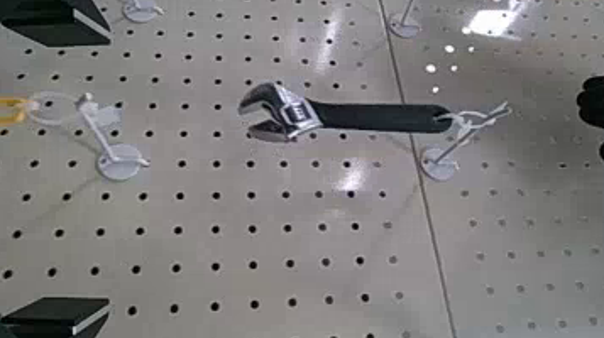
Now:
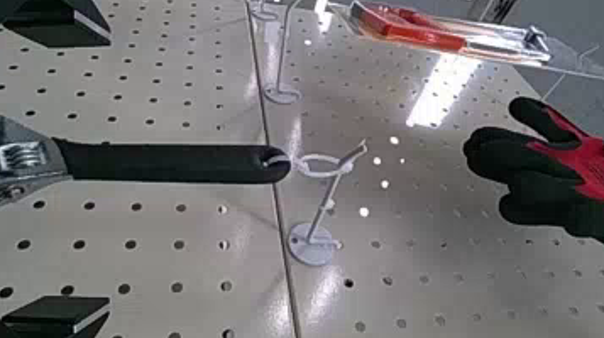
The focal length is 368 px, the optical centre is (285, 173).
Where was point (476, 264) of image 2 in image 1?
[562, 182]
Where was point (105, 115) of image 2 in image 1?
[271, 56]
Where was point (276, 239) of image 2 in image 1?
[411, 159]
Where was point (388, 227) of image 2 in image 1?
[494, 151]
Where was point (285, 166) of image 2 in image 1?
[449, 121]
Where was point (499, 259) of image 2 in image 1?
[582, 179]
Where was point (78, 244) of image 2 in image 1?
[282, 162]
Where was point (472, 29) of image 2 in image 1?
out of view
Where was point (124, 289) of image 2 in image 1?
[318, 194]
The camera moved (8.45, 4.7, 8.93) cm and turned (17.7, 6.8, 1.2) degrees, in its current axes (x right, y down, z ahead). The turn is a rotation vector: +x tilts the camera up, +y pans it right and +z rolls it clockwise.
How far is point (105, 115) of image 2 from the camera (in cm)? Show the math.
Match in image 1: (271, 56)
Lens distortion: small
Corrected for the turn = (271, 56) rotated by (-17.7, -6.8, -1.2) degrees = (227, 174)
Parallax in x = 227 - 105 = 122 px
Pixels from centre = 227 - 285 = -58 px
Depth = (focal length · move right - pixels from centre · move ahead) / parallax = (368 · 8.45 - (-58) · 8.93) / 122 = (3109.6 - (-517.94)) / 122 = 3627.54 / 122 = 29.7 cm
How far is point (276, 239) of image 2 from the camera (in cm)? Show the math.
Match in image 1: (411, 159)
Lens distortion: small
Corrected for the turn = (411, 159) rotated by (-17.7, -6.8, -1.2) degrees = (368, 272)
Parallax in x = 368 - 276 = 92 px
Pixels from centre = 368 - 285 = 83 px
Depth = (focal length · move right - pixels from centre · move ahead) / parallax = (368 · 8.45 - 83 · 8.93) / 92 = (3109.6 - 741.19) / 92 = 2368.41 / 92 = 25.7 cm
